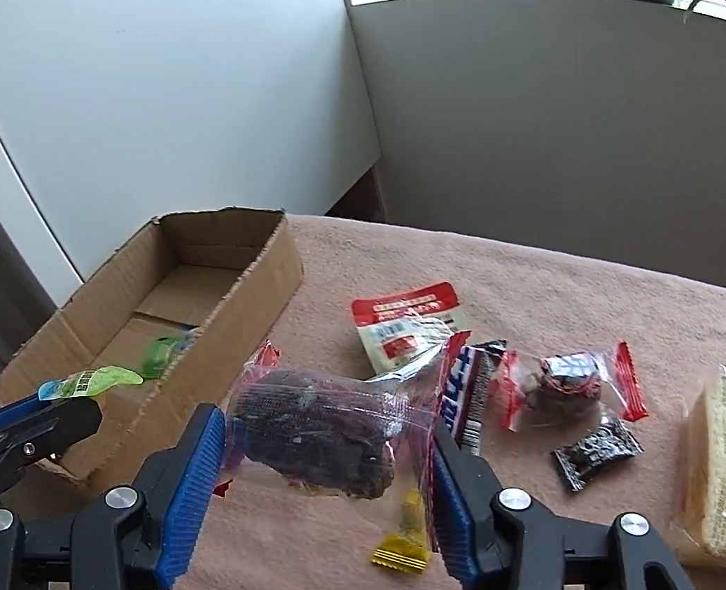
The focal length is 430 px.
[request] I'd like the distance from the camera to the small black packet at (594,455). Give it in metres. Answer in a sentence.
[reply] The depth of the small black packet at (594,455) is 0.193 metres.
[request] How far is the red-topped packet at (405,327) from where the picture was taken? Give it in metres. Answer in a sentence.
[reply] The red-topped packet at (405,327) lies at roughly 0.280 metres from the camera.
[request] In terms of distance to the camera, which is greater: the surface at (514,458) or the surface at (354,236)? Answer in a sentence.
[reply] Of the surface at (514,458) and the surface at (354,236), the more distant from the viewpoint is the surface at (354,236).
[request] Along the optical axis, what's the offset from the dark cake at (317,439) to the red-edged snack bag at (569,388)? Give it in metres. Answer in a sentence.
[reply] Relative to the camera, the red-edged snack bag at (569,388) is deeper than the dark cake at (317,439) by 0.114 metres.
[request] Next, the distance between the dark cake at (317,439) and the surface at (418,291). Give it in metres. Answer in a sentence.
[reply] The distance of the dark cake at (317,439) from the surface at (418,291) is about 0.221 metres.
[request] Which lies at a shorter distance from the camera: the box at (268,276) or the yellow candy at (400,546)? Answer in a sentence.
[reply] Out of the box at (268,276) and the yellow candy at (400,546), closest to the camera is the yellow candy.
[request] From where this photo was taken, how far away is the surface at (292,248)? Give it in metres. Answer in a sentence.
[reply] The surface at (292,248) lies at roughly 0.338 metres from the camera.
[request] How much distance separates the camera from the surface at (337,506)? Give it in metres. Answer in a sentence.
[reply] The picture puts the surface at (337,506) at a depth of 0.208 metres.
